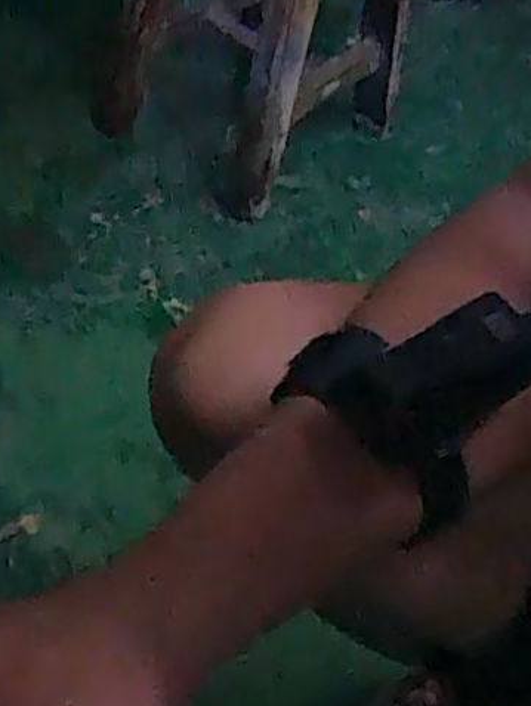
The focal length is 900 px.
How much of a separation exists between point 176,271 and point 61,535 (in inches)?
13.58

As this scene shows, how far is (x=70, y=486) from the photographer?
34.28 inches

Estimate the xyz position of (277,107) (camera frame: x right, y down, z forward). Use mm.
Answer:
(13, -279, 1015)

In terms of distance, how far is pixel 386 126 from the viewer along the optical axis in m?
1.218

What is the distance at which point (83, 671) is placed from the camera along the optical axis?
223 mm

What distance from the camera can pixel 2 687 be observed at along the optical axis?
0.706 ft

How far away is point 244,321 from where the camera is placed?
415 mm

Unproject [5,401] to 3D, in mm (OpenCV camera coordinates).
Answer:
(-263, 48, 899)

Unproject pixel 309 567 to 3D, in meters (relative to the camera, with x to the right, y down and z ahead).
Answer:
(0.014, 0.068, 0.291)

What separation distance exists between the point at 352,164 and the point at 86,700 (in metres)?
1.053

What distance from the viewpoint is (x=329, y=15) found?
3.250 feet

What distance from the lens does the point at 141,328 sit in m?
0.987

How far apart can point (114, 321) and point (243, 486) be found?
2.447 ft

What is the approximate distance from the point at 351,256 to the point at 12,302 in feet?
1.379

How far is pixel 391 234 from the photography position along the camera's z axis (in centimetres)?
114.9

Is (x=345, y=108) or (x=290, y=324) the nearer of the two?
(x=290, y=324)

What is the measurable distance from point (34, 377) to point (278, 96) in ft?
1.341

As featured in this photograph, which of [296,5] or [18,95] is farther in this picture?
[18,95]

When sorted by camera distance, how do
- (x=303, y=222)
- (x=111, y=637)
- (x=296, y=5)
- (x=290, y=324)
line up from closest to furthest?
(x=111, y=637) → (x=290, y=324) → (x=296, y=5) → (x=303, y=222)

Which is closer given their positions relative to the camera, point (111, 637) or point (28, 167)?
point (111, 637)

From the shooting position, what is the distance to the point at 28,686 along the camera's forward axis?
0.216 meters

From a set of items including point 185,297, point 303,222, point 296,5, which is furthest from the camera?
point 303,222

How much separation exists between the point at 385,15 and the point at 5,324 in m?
0.579
